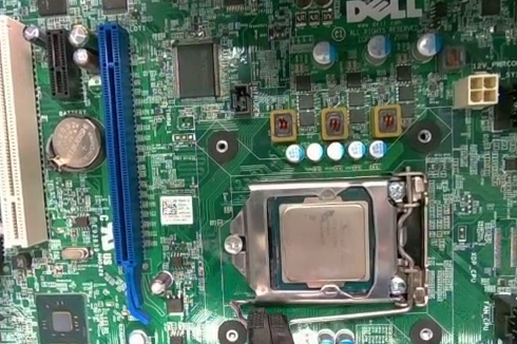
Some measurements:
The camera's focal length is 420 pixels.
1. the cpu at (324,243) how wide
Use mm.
32
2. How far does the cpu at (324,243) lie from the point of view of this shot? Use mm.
155
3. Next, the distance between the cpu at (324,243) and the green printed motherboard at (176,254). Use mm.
58
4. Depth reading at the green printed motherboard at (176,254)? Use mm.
167
